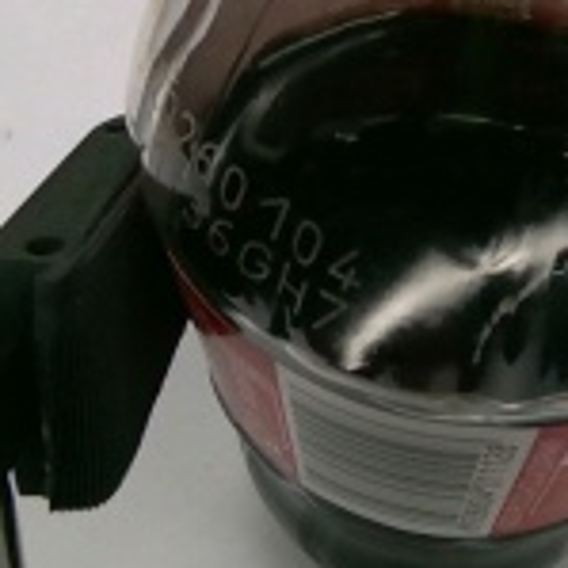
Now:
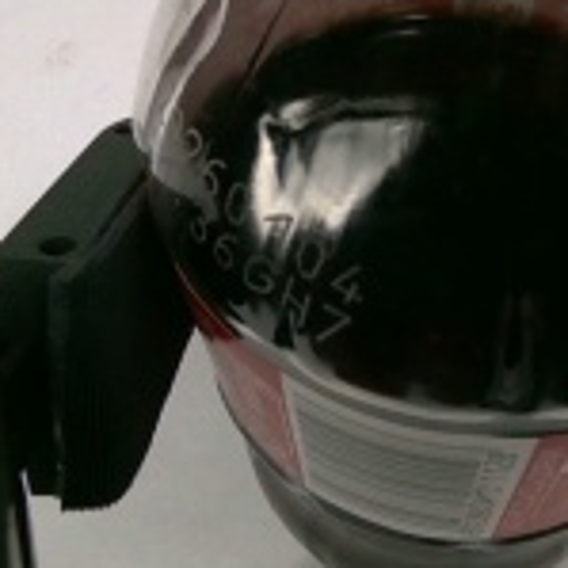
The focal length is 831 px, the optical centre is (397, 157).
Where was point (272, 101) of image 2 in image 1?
moved
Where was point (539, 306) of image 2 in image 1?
moved
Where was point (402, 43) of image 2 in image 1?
moved
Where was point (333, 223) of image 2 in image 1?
moved
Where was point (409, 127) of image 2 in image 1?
moved
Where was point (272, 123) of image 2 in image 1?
moved
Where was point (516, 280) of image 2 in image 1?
moved
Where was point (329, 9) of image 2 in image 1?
moved
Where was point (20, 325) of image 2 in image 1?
on the gripper
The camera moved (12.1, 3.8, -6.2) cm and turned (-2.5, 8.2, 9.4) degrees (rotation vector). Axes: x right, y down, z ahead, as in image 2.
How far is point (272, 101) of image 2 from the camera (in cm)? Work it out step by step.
In image 1: it moved, so can't triangulate
Estimated depth ≈ 7.1 cm
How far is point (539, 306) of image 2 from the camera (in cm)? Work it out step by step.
In image 1: it moved, so can't triangulate
Estimated depth ≈ 6.7 cm
